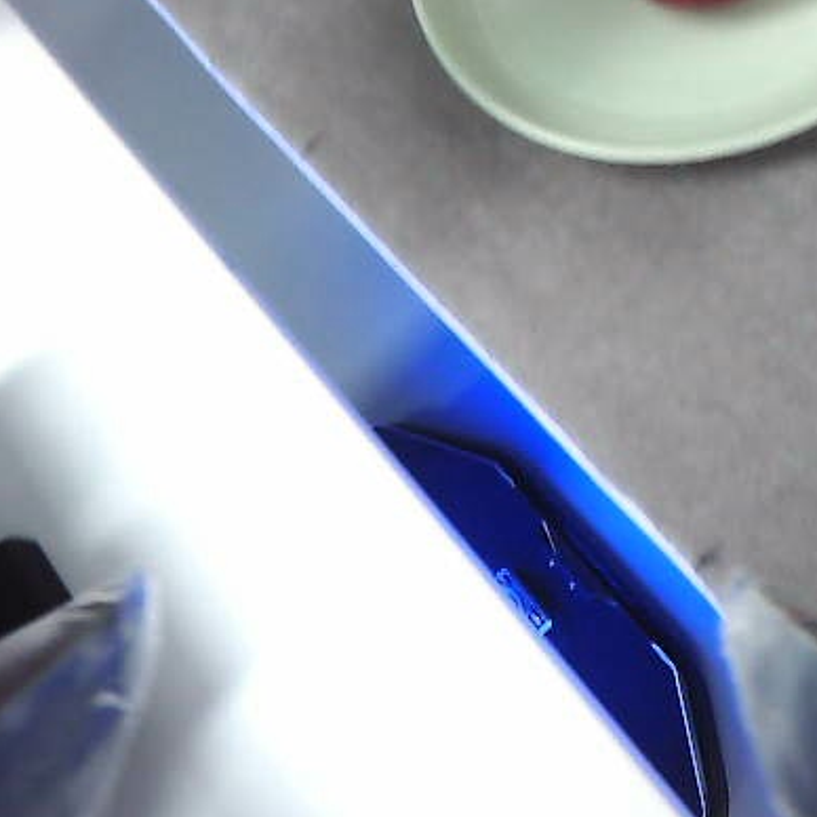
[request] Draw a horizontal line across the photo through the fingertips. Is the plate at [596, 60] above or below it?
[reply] above
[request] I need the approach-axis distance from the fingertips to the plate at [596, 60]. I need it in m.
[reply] roughly 0.258 m
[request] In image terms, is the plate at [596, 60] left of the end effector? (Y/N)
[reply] N
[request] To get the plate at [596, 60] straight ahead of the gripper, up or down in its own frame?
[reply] up
